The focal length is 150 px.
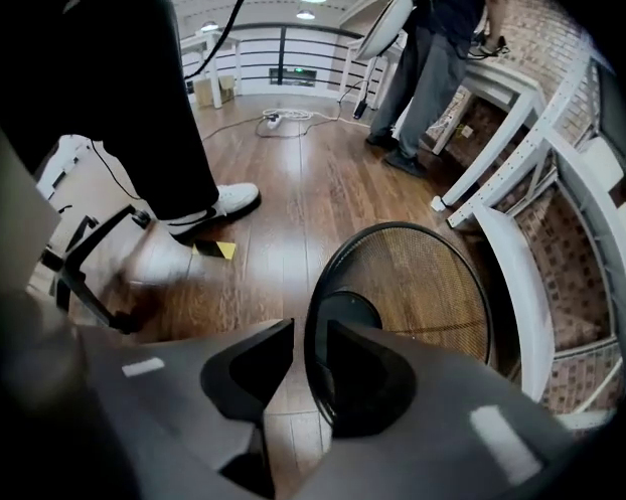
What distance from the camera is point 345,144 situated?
801 millimetres

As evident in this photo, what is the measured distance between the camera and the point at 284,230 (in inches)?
19.17

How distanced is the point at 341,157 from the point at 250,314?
0.814 m

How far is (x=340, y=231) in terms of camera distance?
501 millimetres

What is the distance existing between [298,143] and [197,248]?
757mm

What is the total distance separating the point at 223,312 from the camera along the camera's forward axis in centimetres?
36.2

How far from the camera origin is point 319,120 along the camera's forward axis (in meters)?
0.982

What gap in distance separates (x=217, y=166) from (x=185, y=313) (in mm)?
689

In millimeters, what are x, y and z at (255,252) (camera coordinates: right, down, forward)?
(-177, 6, 447)

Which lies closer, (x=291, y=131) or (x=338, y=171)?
(x=338, y=171)

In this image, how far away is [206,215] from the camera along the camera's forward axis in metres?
0.416

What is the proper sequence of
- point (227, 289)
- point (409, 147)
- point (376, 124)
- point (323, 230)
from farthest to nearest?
point (376, 124) → point (409, 147) → point (323, 230) → point (227, 289)

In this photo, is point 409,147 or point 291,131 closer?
point 409,147

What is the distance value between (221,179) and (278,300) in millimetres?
594

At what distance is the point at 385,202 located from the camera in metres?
0.589

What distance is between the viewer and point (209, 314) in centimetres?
35.5

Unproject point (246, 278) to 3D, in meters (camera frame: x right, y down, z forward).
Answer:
(-0.191, 0.081, 0.410)

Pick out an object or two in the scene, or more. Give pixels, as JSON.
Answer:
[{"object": "wastebasket", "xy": [426, 285]}]
